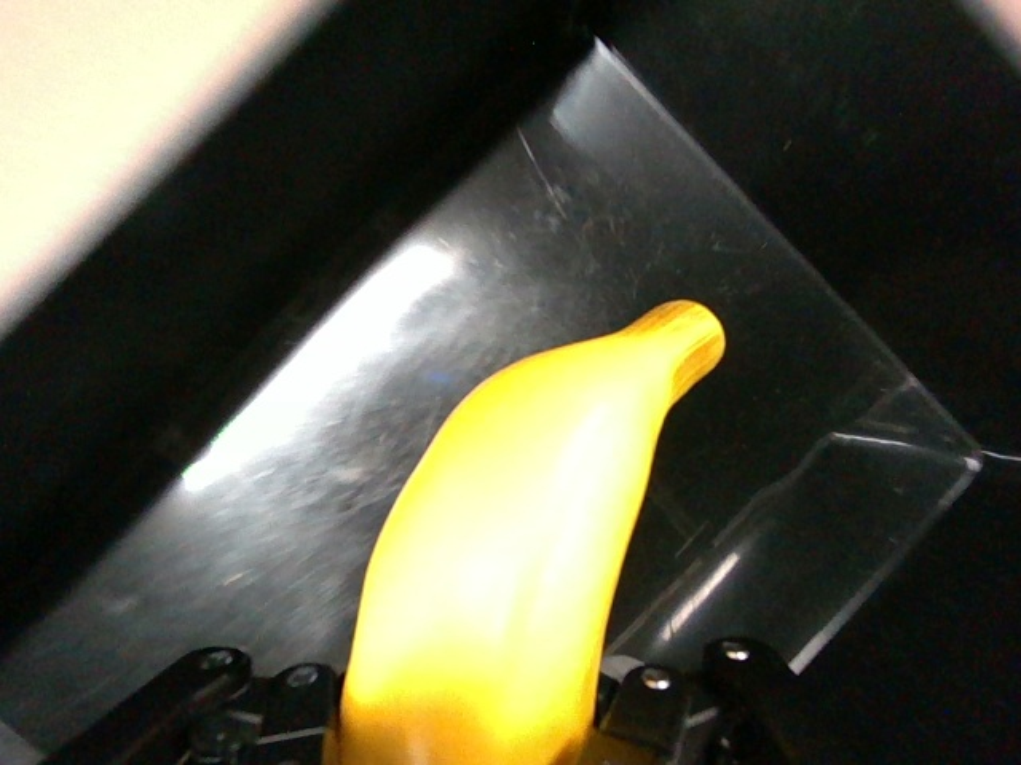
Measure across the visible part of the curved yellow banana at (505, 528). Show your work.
Physical size ≈ 4.3 cm
Opposite edges: (403, 492), (619, 569)
Apparent size = √((619 - 403)² + (569 - 492)²) = 229 px
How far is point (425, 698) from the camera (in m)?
0.098
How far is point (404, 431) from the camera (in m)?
0.207
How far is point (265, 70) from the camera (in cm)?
10.6
